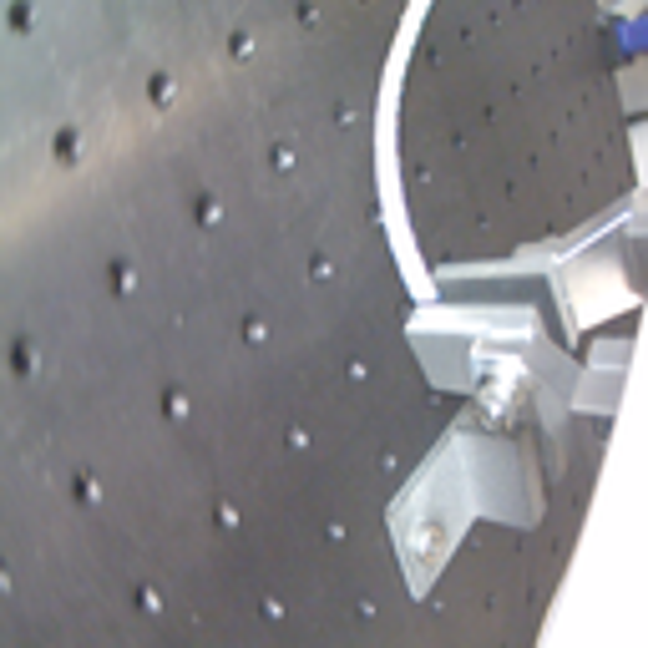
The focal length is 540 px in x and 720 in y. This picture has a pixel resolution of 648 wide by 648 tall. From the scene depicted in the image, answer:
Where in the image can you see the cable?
(387, 154)

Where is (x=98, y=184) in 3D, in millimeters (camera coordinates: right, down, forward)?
(-49, -24, 111)

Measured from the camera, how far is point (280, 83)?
140 millimetres

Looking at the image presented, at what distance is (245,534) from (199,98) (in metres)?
0.08

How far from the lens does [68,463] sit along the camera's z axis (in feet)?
0.35

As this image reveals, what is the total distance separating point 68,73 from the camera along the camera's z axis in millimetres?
106

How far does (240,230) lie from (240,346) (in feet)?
0.07

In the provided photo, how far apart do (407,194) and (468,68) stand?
5.6 cm

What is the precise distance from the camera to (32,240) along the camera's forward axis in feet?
0.33

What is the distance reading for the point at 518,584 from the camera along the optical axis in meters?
0.21

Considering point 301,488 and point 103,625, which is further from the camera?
point 301,488

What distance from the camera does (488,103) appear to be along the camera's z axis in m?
0.20

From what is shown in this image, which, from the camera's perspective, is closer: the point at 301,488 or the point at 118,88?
the point at 118,88

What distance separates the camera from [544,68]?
0.23 meters

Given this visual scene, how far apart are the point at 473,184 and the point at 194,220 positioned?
111 mm

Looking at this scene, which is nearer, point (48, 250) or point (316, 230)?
point (48, 250)

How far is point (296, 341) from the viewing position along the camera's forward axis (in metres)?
0.14

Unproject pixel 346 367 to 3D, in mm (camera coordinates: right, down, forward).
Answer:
(7, 8, 155)
